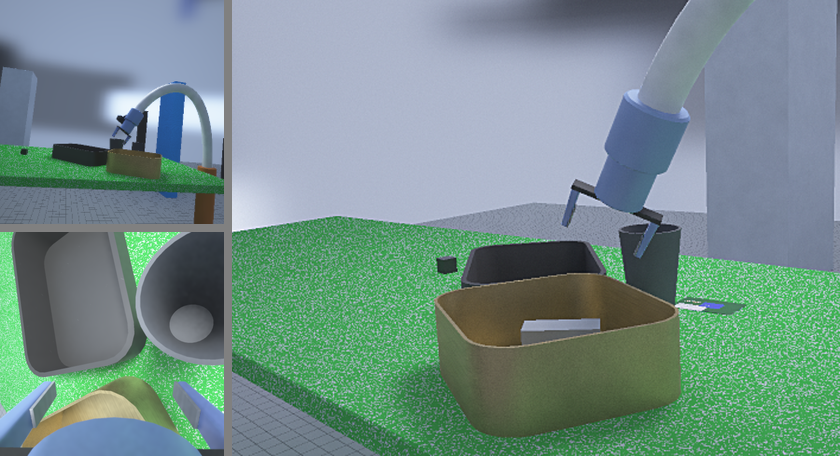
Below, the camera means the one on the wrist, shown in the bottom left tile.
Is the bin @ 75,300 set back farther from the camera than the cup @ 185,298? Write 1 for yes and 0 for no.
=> 1
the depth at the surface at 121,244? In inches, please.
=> 6.9 inches.
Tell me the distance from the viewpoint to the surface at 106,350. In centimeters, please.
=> 22.4 centimeters.
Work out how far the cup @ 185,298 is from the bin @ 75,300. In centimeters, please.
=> 18.2 centimeters.
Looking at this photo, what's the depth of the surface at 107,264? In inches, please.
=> 8.9 inches.
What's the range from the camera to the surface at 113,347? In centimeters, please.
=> 21.9 centimeters.
